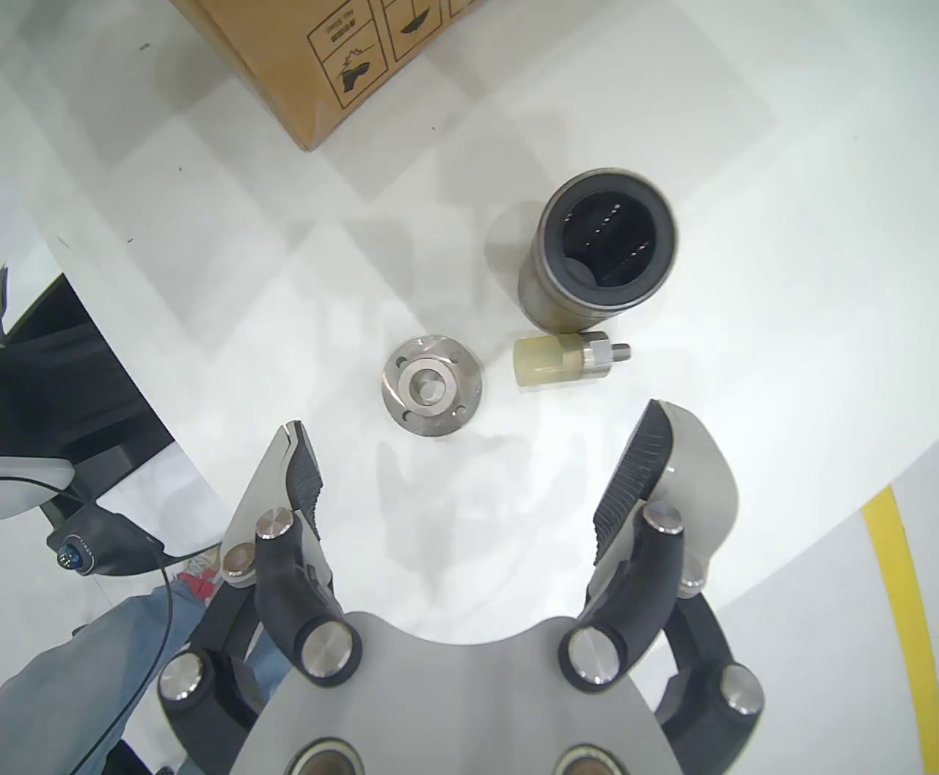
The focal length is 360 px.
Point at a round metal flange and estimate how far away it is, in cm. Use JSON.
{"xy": [431, 380], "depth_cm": 20.9}
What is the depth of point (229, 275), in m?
0.22
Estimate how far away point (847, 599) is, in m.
0.84
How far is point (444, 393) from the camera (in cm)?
20.8
